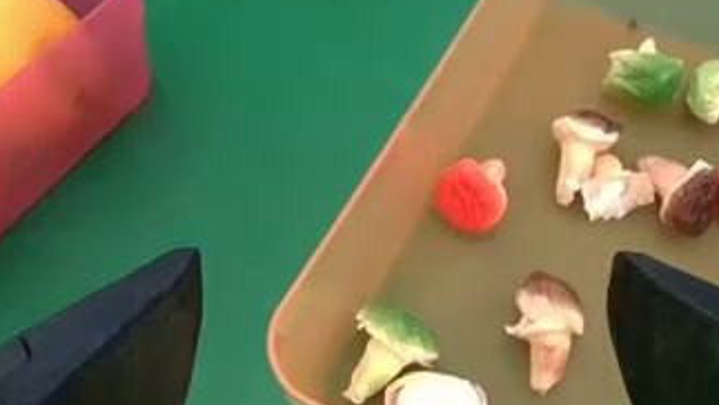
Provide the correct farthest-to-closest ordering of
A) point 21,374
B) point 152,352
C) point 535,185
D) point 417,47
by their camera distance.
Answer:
point 417,47 > point 535,185 > point 152,352 > point 21,374

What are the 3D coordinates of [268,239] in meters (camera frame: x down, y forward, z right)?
(0.015, 0.293, -0.038)

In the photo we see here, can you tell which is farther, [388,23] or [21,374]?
[388,23]

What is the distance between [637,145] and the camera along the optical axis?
1.011ft

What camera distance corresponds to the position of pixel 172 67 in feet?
1.128

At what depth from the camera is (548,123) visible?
1.036 feet

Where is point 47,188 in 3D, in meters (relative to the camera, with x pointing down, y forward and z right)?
(-0.006, 0.302, -0.134)

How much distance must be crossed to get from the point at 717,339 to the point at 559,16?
292mm

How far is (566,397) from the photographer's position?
0.842 ft

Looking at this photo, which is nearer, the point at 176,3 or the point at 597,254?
the point at 597,254

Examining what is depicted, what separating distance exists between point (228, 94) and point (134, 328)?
0.857 ft

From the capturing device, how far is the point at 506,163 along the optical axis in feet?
1.005

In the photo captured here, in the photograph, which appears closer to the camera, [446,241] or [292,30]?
[446,241]

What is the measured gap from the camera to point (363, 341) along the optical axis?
265 mm

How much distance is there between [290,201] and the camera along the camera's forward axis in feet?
0.992

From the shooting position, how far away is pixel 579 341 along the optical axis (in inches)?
10.50

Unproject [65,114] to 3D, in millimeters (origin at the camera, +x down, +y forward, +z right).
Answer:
(-36, 284, -119)

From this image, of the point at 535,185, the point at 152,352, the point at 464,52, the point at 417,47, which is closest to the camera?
the point at 152,352

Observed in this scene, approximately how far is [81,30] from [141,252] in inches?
3.59

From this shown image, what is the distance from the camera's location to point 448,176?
0.917 ft

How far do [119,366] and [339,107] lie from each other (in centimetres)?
25.5

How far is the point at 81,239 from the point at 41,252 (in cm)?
1.7

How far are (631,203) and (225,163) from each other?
0.549 feet
